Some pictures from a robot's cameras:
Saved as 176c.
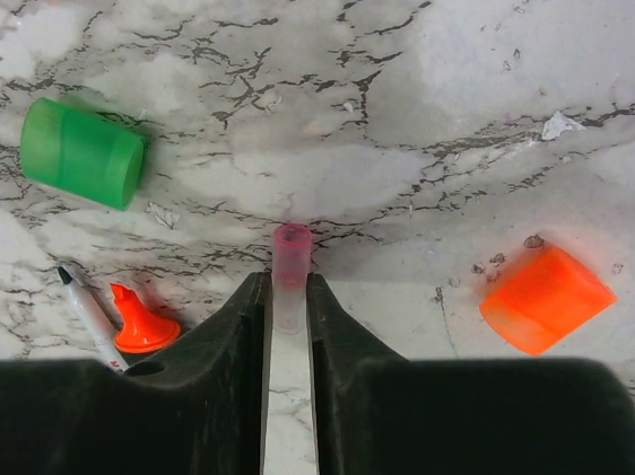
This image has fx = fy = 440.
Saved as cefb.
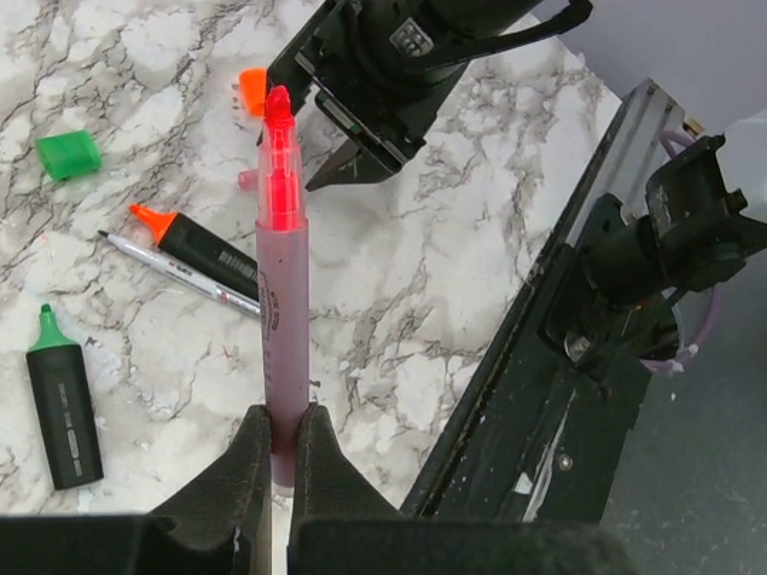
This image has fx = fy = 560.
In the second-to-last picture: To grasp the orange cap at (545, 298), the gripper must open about 1.3 inches.
